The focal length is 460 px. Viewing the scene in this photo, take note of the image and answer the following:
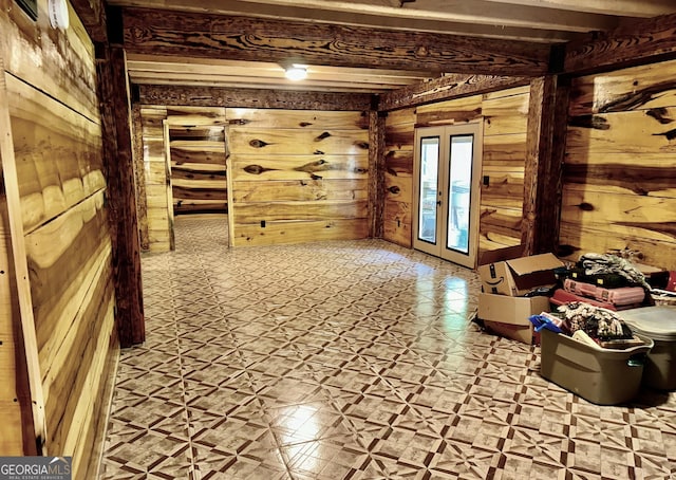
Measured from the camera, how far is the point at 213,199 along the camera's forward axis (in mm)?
10133

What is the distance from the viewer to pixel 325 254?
6.62 meters

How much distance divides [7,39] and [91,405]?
163 cm

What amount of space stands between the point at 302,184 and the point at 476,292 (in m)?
3.56

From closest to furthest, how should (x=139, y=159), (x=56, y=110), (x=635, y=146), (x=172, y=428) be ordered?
(x=56, y=110) < (x=172, y=428) < (x=635, y=146) < (x=139, y=159)

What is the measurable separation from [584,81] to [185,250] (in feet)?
18.3

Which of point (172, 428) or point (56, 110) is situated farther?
point (172, 428)

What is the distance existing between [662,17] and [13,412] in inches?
163

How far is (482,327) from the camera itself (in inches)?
149

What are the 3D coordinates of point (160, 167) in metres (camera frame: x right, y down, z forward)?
(-2.59, -1.05, 6.68)

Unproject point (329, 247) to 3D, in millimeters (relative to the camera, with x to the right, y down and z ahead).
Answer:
(-139, 122, 7086)

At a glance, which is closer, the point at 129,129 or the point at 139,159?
the point at 129,129

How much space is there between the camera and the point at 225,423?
2.42m

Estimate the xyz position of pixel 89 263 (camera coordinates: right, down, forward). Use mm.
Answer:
(-1201, 115, 2217)

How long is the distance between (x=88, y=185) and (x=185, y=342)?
1.57 metres

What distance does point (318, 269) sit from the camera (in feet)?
18.8

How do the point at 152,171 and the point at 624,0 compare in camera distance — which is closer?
the point at 624,0

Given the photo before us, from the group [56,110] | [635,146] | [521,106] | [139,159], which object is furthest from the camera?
[139,159]

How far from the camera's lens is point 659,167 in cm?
339

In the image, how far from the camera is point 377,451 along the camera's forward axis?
2.18 m

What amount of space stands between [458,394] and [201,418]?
1.47 meters

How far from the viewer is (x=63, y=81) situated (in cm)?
186

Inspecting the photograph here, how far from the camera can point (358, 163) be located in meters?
7.58
